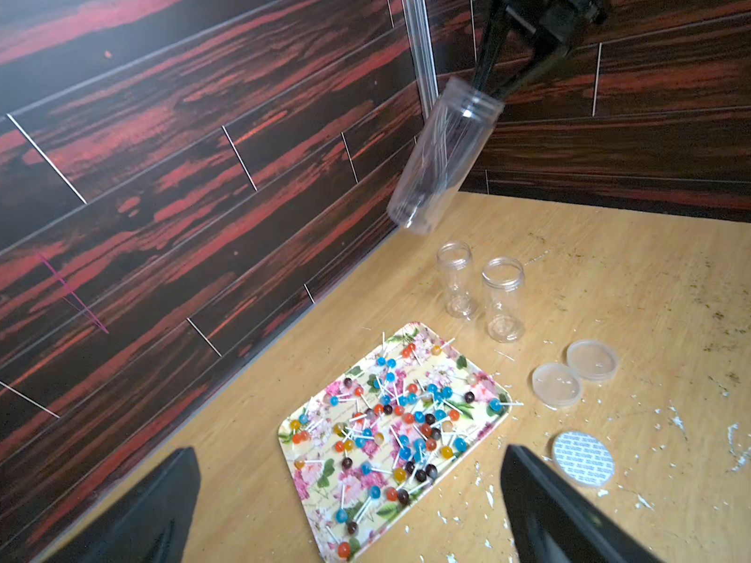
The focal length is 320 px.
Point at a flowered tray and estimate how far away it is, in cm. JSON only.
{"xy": [306, 483], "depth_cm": 43.3}
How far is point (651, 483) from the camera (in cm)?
31.6
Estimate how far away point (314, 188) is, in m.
0.663
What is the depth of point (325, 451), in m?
0.456
